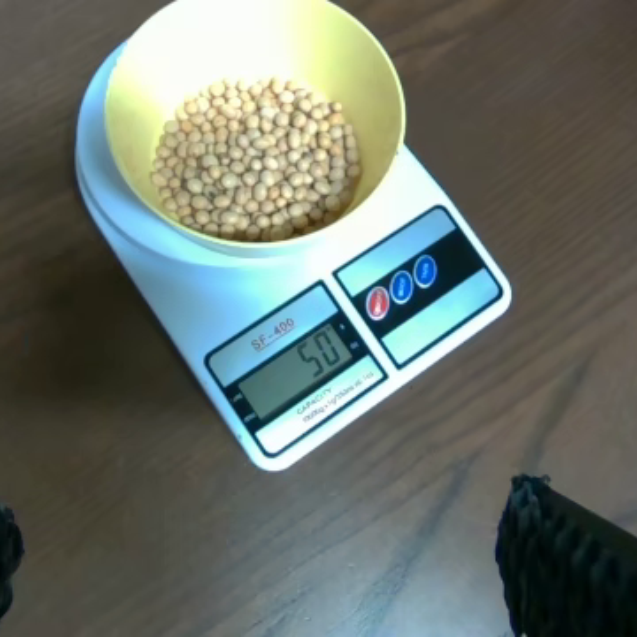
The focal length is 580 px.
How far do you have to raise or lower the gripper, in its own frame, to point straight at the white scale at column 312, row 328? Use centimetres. down 5.0
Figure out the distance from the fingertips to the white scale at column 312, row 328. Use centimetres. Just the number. 17.9
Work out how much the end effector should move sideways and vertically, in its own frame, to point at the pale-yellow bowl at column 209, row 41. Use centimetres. left 2.2; up 7.1
